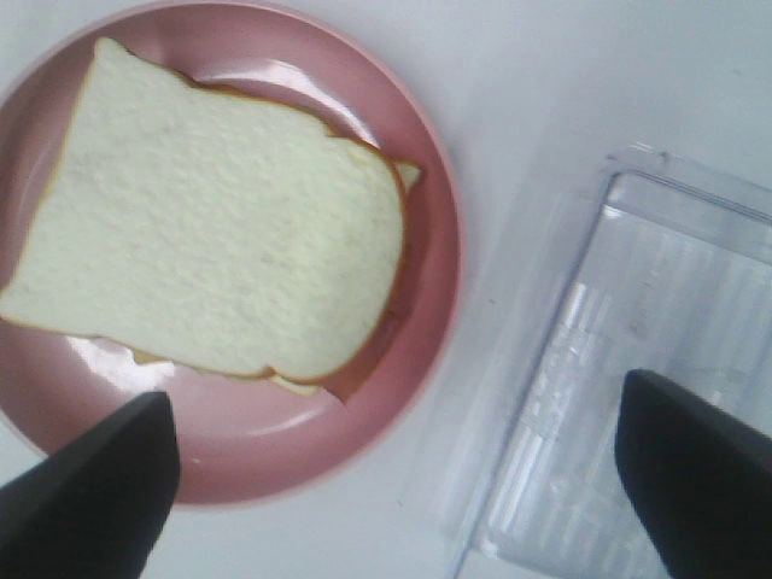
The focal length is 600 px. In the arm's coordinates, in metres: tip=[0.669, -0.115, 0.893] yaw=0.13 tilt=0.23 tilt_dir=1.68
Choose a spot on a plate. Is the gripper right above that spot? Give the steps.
Plate: pixel (256, 439)
Going straight down, the gripper lands at: (377, 304)
Error right in the image ≈ -0.053 m
Error up in the image ≈ -0.065 m
Image right, in the arm's axes = (cos(yaw), sin(yaw)) = (cos(0.13), sin(0.13)) = (0.992, 0.130)
Image up, in the arm's axes = (-sin(yaw), cos(yaw)) = (-0.130, 0.992)
Move = error right · image right + error up · image up = -0.053 · (0.992, 0.130) + (-0.065) · (-0.130, 0.992) = (-0.044, -0.071) m
Goal = tip + move = (0.669, -0.115) + (-0.044, -0.071) = (0.625, -0.186) m
Length of the move = √((-0.044)² + (-0.071)²) = 0.084 m
Lined up (within 0.02 m)? 0.084 ≥ 0.02, so no
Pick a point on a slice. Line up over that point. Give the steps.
Slice: pixel (212, 234)
Going straight down, the gripper lands at: (377, 304)
Error right in the image ≈ -0.067 m
Error up in the image ≈ 0.027 m
Image right, in the arm's axes = (cos(yaw), sin(yaw)) = (cos(0.13), sin(0.13)) = (0.992, 0.130)
Image up, in the arm's axes = (-sin(yaw), cos(yaw)) = (-0.130, 0.992)
Move = error right · image right + error up · image up = -0.067 · (0.992, 0.130) + 0.027 · (-0.130, 0.992) = (-0.070, 0.018) m
Goal = tip + move = (0.669, -0.115) + (-0.070, 0.018) = (0.599, -0.097) m
Length of the move = √((-0.070)² + 0.018²) = 0.072 m
Lined up before the move (within 0.02 m)? 0.072 ≥ 0.02, so no
